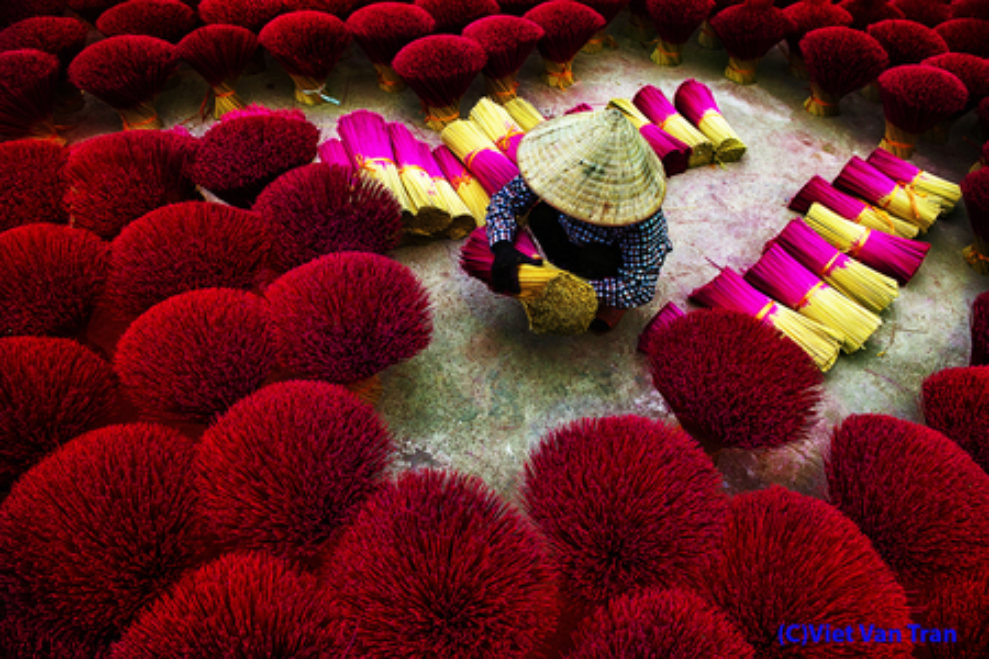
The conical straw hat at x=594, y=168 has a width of 1.3 feet.
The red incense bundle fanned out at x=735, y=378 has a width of 1.4 feet.
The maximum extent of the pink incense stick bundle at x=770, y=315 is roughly 1.5 feet.
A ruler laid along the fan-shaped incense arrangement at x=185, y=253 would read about 1.3 feet.
